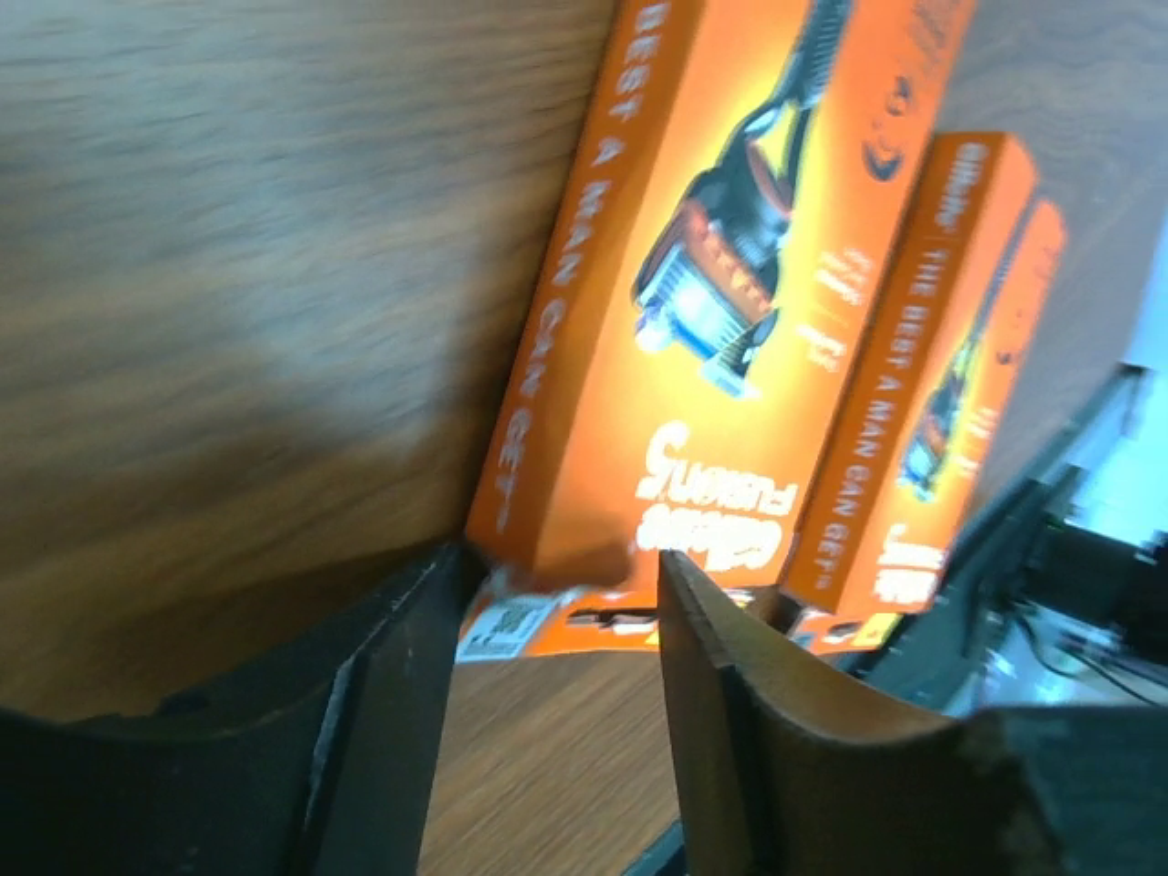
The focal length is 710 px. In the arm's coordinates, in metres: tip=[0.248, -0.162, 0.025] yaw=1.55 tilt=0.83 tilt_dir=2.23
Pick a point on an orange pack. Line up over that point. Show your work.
Orange pack: pixel (959, 309)
Going straight down, the gripper lands at: (556, 561)
Gap right in the picture ≈ 0.180 m
Gap up in the picture ≈ 0.034 m
Picture right, in the arm's axes = (cos(yaw), sin(yaw)) = (cos(1.55), sin(1.55)) = (0.021, 1.000)
Picture up, in the arm's axes = (-sin(yaw), cos(yaw)) = (-1.000, 0.021)
Move = gap right × picture right + gap up × picture up = 0.180 × (0.021, 1.000) + 0.034 × (-1.000, 0.021) = (-0.030, 0.181) m
Target = tip + move = (0.248, -0.162) + (-0.030, 0.181) = (0.218, 0.019) m
Distance to move = √((-0.030)² + 0.181²) = 0.183 m
Lined up before moving (within 0.02 m)? 0.183 ≥ 0.02, so no
